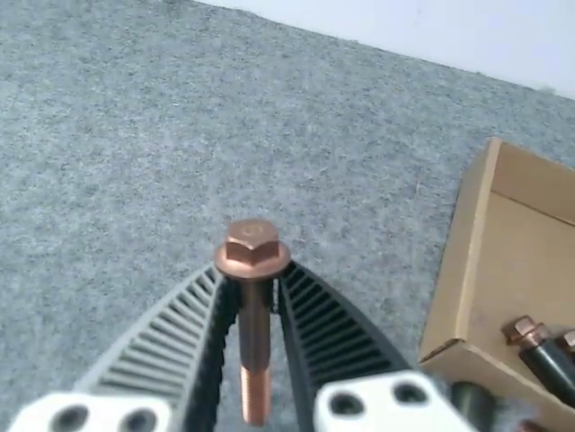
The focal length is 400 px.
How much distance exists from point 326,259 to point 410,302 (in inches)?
2.20

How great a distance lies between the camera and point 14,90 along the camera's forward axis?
0.293 m

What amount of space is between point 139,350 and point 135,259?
149 millimetres

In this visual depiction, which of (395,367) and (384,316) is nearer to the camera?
(395,367)

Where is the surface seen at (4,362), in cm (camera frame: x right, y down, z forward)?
(-13.4, 6.8, 19.1)

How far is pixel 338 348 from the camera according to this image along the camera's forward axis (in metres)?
0.094

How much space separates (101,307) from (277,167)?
0.146 meters

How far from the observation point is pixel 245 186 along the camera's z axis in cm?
27.7

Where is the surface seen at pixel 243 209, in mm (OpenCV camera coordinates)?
(-30, -6, 265)

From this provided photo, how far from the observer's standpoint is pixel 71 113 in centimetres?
28.9

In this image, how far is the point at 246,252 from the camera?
0.377 feet

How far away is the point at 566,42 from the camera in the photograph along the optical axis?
37.3 cm

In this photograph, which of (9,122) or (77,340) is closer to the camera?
(77,340)

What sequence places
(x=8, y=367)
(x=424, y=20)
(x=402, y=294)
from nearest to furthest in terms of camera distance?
1. (x=8, y=367)
2. (x=402, y=294)
3. (x=424, y=20)

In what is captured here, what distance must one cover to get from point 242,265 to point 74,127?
22.7 cm

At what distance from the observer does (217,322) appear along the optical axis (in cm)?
10.4

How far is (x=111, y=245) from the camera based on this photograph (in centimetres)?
23.4
